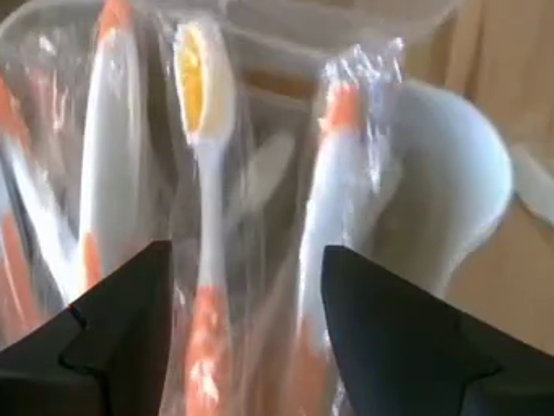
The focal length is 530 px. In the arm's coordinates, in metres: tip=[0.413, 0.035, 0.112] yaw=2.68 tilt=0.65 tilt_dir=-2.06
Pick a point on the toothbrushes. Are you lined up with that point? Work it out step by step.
Toothbrushes: at (212, 216)
Spot straight below the gripper: (241, 287)
Gap right in the picture ~ -0.008 m
Gap up in the picture ~ 0.016 m
Picture right, in the arm's axes = (cos(yaw), sin(yaw)) = (cos(2.68), sin(2.68)) = (-0.895, 0.445)
Picture up, in the arm's axes = (-sin(yaw), cos(yaw)) = (-0.445, -0.895)
Move = gap right * picture right + gap up * picture up = -0.008 * (-0.895, 0.445) + 0.016 * (-0.445, -0.895) = (0.000, -0.018) m
New position = tip + move = (0.413, 0.035) + (0.000, -0.018) = (0.413, 0.017) m
Length of the move = sqrt(0.000**2 + (-0.018)**2) = 0.018 m
Lined up (within 0.02 m)? 0.018 < 0.02, so yes
